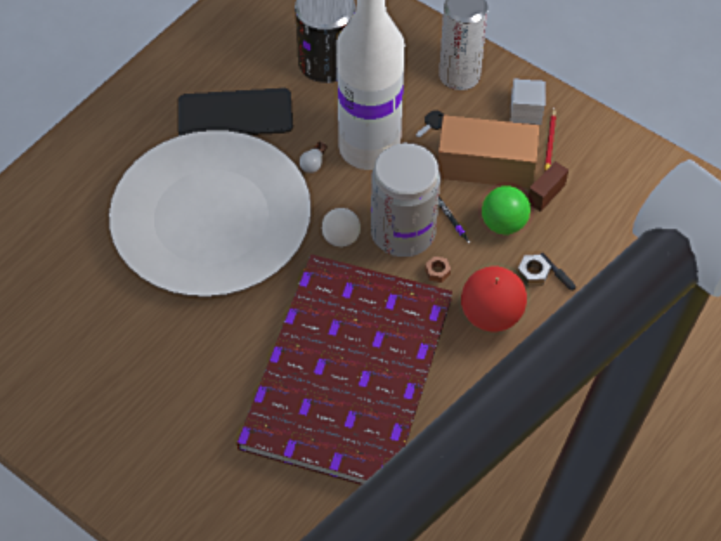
Prompt: How much distance separates the camera from point (411,181)?
(A) 2.13 m
(B) 1.08 m
(C) 0.77 m
(D) 1.52 m
Response: D

Prompt: point (99,7) vs the block located at (527,101), which is further away
(A) the block located at (527,101)
(B) point (99,7)
Response: B

Prompt: Along the viewing direction, how far away is the plate located at (210,212)?
(A) 1.65 m
(B) 3.28 m
Response: A

Prompt: Camera distance of point (470,503)?
(A) 2.16 m
(B) 1.45 m
(C) 3.20 m
Response: B

Prompt: how far away is the ball located at (505,210) from the camera in this shot
(A) 1.59 m
(B) 7.08 m
(C) 14.93 m
(D) 3.36 m
Response: A

Prompt: How far off is the jar located at (404,200) from whoever took this picture?
(A) 0.73 m
(B) 1.52 m
Response: B

